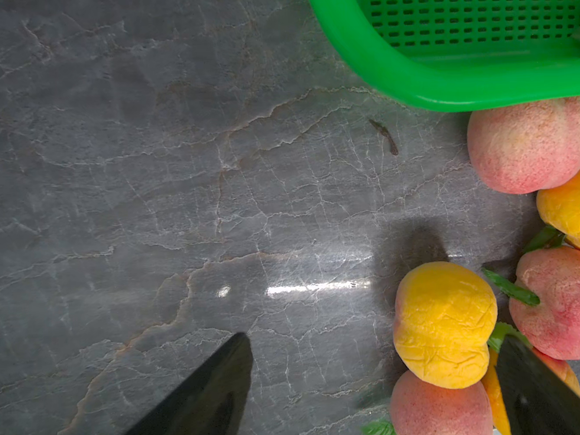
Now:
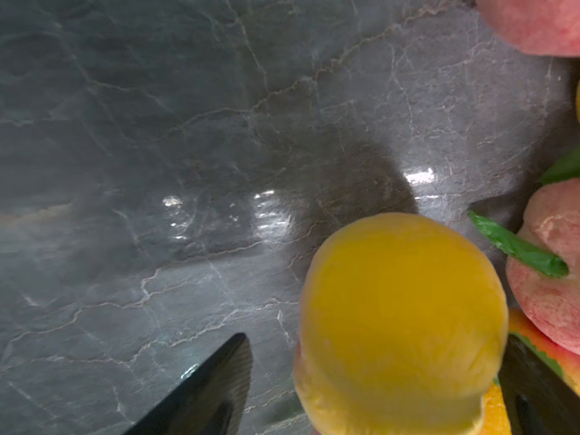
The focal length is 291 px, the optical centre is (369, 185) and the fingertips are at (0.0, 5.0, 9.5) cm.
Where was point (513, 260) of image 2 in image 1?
[511, 299]
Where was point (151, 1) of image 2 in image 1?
[348, 172]
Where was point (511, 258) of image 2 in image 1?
[510, 297]
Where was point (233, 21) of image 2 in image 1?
[375, 177]
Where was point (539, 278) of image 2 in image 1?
[525, 308]
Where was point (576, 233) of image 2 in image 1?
[540, 278]
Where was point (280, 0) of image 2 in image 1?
[393, 168]
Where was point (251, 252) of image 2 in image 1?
[365, 281]
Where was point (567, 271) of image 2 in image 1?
[539, 301]
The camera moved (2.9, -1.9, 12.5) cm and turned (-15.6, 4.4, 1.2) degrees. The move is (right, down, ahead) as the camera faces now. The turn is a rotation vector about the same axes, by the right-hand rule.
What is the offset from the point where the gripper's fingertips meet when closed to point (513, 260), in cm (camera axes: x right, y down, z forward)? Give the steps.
Match in image 1: (511, 299)
Lens distortion: small, but non-square pixels can throw off triangulation
Depth ≈ 15.5 cm
Right of the camera ≈ 7.7 cm
Down from the camera ≈ 3.7 cm
From the fingertips = (right, down, depth) - fingertips = (7.7, 3.7, 15.5) - (0.0, 5.0, 9.5) = (7.7, -1.3, 6.0) cm
Is that point where the fingertips would close? no
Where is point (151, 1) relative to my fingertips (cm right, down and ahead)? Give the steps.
Match in image 1: (348, 172)
Lens distortion: small
Corrected for the turn = (348, 172) rotated by (15.6, -4.4, -1.2) degrees = (322, 90)
Parallax in x = 322 - 151 = 171 px
Pixels from centre = 322 - 369 = -47 px
Depth = (focal length * move right - pixels from centre * move ahead) / parallax = (291 * 2.9 - (-47) * 12.5) / 171 = (843.9 - (-587.5)) / 171 = 1431.4 / 171 = 8.4 cm
Right of the camera ≈ -6.3 cm
Down from the camera ≈ -5.0 cm
From the fingertips = (right, down, depth) - fingertips = (-6.3, -5.0, 8.4) - (0.0, 5.0, 9.5) = (-6.3, -10.0, -1.1) cm
Is that point where the fingertips would close? no
